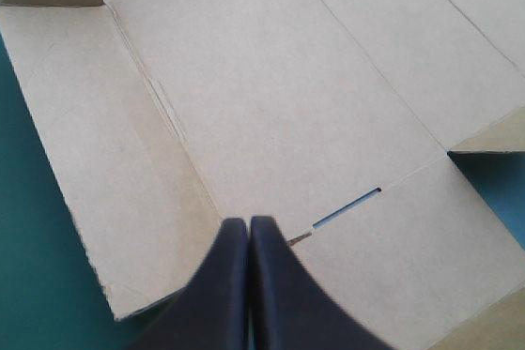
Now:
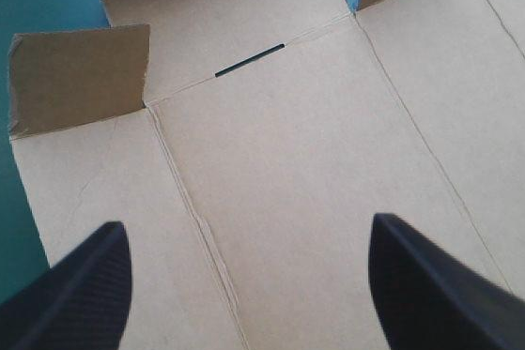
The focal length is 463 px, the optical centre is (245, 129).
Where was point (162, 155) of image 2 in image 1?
[120, 37]
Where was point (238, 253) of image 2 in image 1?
[184, 101]
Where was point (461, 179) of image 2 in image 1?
[361, 35]
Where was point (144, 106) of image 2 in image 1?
[103, 3]
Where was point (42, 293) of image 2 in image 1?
on the gripper
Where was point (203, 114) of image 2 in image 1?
[153, 7]
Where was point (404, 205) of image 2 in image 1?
[318, 56]
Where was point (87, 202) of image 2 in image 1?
[55, 55]
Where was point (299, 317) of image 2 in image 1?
[237, 142]
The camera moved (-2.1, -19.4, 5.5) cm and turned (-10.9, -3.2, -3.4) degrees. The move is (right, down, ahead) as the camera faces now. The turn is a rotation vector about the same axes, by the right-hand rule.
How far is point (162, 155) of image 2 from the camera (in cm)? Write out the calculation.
Same point in image 1: (120, 37)
Lens distortion: small
Corrected for the turn = (120, 37) rotated by (10.9, 3.2, 3.4) degrees = (149, -64)
Shift in y = -64 - 155 = -219 px
Pixels from centre = -64 - 129 = -193 px
Depth = (focal length * move down - pixels from centre * move ahead) / shift = (463 * (-19.4) - (-193) * 5.5) / (-219) = (-8982.2 - (-1061.5)) / (-219) = -7920.7 / (-219) = 36.2 cm
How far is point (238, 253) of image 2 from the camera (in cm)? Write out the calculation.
Same point in image 1: (184, 101)
Lens distortion: small
Corrected for the turn = (184, 101) rotated by (10.9, 3.2, 3.4) degrees = (213, 8)
Shift in y = 8 - 253 = -245 px
Pixels from centre = 8 - 129 = -121 px
Depth = (focal length * move down - pixels from centre * move ahead) / shift = (463 * (-19.4) - (-121) * 5.5) / (-245) = (-8982.2 - (-665.5)) / (-245) = -8316.7 / (-245) = 33.9 cm
